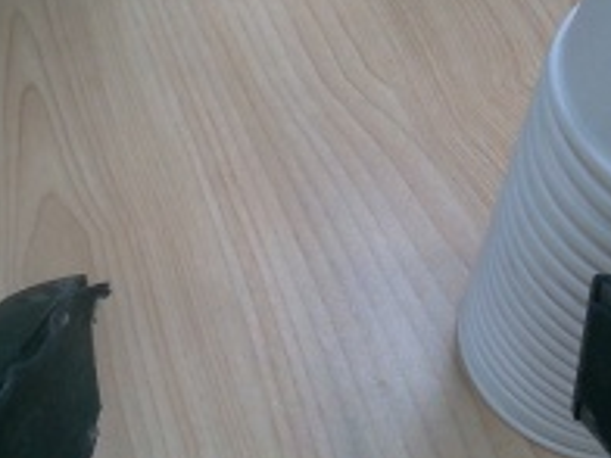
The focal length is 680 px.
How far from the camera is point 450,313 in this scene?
20.2 centimetres

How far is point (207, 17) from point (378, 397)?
18.0 cm

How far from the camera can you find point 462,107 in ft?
0.830

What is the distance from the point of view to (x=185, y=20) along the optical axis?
288 millimetres

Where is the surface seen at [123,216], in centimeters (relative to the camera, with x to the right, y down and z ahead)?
(-6.2, -0.4, 22.7)

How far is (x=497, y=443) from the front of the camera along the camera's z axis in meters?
0.178

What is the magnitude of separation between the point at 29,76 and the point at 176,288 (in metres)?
0.122

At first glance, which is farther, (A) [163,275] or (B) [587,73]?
(A) [163,275]

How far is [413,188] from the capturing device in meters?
0.231

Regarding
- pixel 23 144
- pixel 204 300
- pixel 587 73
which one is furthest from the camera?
pixel 23 144

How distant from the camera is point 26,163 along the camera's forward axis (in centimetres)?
24.3

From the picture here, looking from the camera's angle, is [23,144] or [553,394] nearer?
[553,394]

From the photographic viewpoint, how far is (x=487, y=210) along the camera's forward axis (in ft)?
0.738

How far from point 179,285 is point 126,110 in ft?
0.271

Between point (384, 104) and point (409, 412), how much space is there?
0.120 metres

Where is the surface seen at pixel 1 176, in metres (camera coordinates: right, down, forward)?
(-0.108, -0.019, 0.239)

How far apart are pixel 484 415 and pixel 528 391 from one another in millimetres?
24

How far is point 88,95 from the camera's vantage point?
263 mm

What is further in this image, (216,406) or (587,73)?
(216,406)

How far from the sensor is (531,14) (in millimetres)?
283

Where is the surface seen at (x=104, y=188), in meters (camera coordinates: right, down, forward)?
(-0.070, -0.014, 0.235)

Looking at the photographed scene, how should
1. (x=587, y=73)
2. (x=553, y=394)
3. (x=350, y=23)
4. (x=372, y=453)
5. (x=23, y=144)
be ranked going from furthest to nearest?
1. (x=350, y=23)
2. (x=23, y=144)
3. (x=372, y=453)
4. (x=553, y=394)
5. (x=587, y=73)

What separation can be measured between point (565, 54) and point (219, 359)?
0.398 feet
